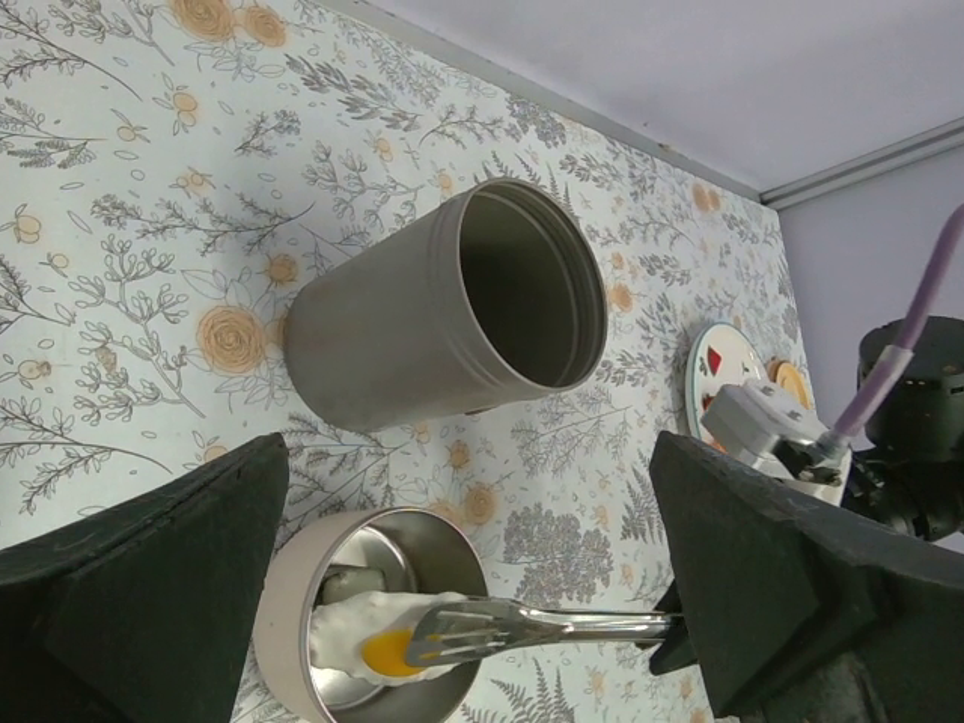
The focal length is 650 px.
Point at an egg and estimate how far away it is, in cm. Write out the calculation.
Location: (360, 625)
Edges: (386, 686), (388, 594)
Span in the image = √((388 − 386)² + (686 − 594)²) = 92 px
Actual span ≈ 4.5 cm
Depth = focal length × actual span ÷ span in the image = 650 × 4.5 ÷ 92 = 31.8 cm
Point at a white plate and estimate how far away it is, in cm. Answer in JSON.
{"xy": [725, 362], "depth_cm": 75.1}
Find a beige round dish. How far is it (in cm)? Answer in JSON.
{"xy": [401, 541], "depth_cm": 39.1}
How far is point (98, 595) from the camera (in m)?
0.075
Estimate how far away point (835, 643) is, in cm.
7.4
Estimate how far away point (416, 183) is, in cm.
47.9
